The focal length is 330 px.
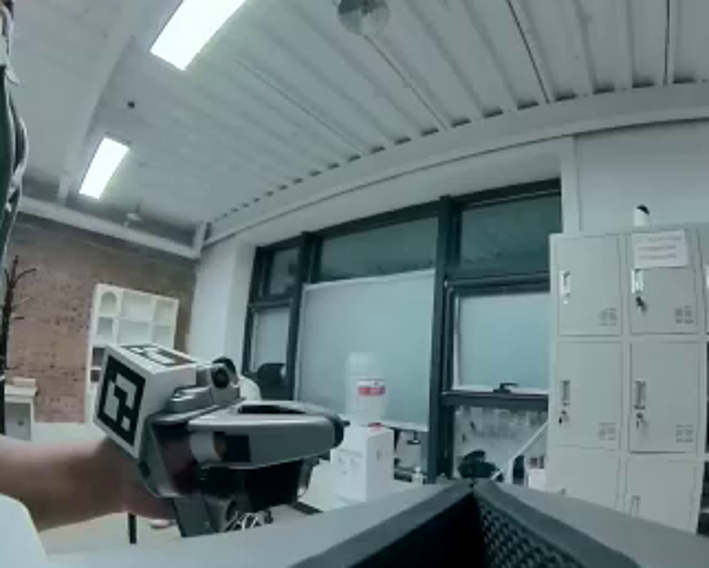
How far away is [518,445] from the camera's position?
5.731 feet

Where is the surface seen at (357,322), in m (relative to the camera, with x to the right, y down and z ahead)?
(0.022, 0.321, 2.846)

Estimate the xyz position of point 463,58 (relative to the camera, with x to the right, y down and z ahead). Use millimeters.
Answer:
(489, -1222, 1561)

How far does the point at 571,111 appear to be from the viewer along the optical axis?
5.091 feet

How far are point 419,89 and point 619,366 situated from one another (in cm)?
183.1

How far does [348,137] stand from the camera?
7.995 ft

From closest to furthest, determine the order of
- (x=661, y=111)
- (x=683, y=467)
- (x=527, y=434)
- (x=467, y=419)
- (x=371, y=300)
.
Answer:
(x=683, y=467) < (x=661, y=111) < (x=527, y=434) < (x=467, y=419) < (x=371, y=300)

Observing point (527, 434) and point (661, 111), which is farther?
point (527, 434)

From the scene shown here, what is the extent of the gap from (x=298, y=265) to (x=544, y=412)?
2.66 m

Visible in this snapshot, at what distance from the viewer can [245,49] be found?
5.743 feet

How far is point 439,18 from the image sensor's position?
1374 millimetres

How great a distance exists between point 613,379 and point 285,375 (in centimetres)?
285.6

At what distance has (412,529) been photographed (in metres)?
0.07

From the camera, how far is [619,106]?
134.7cm

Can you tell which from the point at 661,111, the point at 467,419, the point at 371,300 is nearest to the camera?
the point at 661,111

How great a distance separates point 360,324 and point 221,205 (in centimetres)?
218.9

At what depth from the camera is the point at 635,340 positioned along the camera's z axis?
87.3 cm

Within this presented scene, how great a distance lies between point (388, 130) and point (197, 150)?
1.60 meters

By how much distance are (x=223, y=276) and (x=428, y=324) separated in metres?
2.67

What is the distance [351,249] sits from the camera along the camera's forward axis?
321.9cm

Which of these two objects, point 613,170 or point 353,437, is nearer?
point 613,170

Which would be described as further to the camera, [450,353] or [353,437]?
[450,353]

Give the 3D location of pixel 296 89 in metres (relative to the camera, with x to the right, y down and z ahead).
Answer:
(-0.411, -1.183, 2.020)
